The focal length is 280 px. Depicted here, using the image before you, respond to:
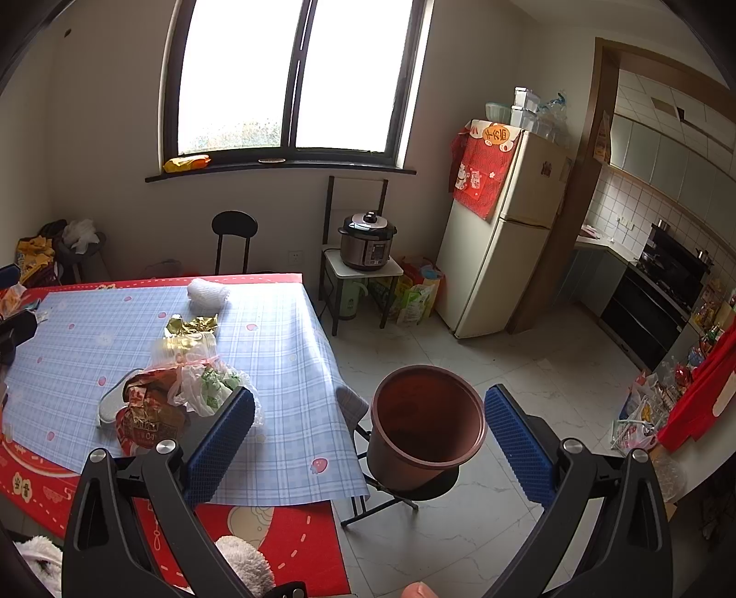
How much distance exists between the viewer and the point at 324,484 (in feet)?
1.169

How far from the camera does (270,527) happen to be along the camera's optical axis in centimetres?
30.1

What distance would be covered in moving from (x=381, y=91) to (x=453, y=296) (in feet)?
4.621

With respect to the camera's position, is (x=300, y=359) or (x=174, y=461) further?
(x=300, y=359)

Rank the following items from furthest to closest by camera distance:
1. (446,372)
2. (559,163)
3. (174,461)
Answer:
(559,163) → (446,372) → (174,461)

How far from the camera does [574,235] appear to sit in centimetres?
152.9

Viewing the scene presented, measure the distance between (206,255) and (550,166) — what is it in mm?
2012

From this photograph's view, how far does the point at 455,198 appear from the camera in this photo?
163.1cm

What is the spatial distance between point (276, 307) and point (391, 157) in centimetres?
141.3

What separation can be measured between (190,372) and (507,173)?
5.016ft

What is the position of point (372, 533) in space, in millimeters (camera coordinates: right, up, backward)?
(25, -869, -825)

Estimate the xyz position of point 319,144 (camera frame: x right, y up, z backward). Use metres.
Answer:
(-0.276, 0.965, -1.477)

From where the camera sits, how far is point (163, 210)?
118.2cm

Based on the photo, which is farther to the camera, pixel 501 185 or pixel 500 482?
pixel 501 185

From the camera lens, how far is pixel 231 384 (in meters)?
0.415

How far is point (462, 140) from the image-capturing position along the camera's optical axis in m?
1.447

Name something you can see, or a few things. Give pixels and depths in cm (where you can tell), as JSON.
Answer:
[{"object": "brown bucket", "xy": [428, 423], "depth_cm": 69.9}, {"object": "bench", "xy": [440, 486], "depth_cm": 63.8}, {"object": "black stand", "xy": [391, 497]}]

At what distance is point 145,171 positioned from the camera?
3.310ft
